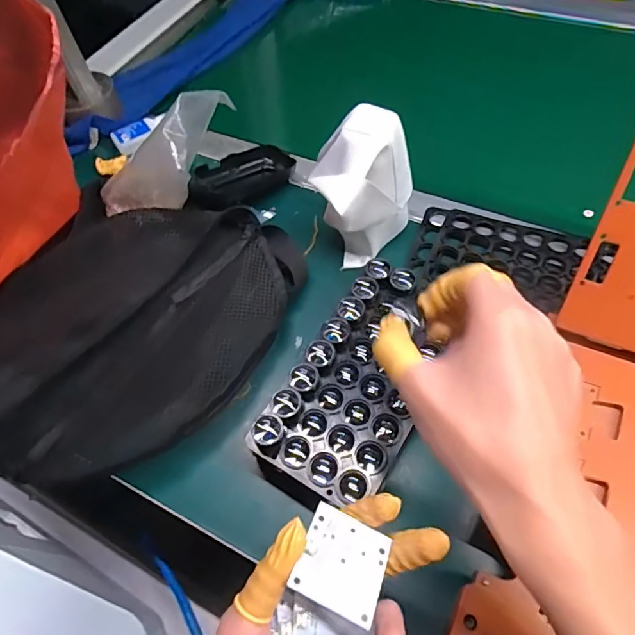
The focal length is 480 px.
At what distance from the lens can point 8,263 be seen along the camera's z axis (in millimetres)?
421

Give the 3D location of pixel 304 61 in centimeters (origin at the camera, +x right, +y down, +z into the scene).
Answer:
(-2.5, -50.3, 93.3)

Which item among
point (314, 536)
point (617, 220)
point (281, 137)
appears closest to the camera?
point (314, 536)

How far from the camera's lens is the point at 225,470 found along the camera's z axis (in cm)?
39.7

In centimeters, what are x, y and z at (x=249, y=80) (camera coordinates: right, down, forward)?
(-14.4, -50.2, 100.9)

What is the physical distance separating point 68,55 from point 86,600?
1.903ft

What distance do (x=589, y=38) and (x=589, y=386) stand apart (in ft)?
1.998

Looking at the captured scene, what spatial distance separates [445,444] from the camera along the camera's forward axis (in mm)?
220

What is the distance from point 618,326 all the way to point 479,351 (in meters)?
0.193

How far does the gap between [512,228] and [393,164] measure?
0.489 ft

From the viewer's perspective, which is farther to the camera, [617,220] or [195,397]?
[195,397]

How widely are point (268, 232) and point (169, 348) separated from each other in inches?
5.73

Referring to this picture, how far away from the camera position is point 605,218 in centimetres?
33.3

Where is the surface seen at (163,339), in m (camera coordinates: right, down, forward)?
(-0.132, 0.019, 0.411)

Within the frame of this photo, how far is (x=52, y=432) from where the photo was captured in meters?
0.395

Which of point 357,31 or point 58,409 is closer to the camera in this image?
point 58,409

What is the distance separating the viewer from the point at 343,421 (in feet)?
1.161

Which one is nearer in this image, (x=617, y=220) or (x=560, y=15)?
(x=617, y=220)

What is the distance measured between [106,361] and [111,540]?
0.173 m

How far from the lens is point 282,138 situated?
1.142 metres

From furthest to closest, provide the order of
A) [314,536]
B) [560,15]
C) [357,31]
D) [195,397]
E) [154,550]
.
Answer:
1. [357,31]
2. [560,15]
3. [154,550]
4. [195,397]
5. [314,536]

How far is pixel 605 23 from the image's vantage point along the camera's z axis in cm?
67.8

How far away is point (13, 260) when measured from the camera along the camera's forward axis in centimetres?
43.6
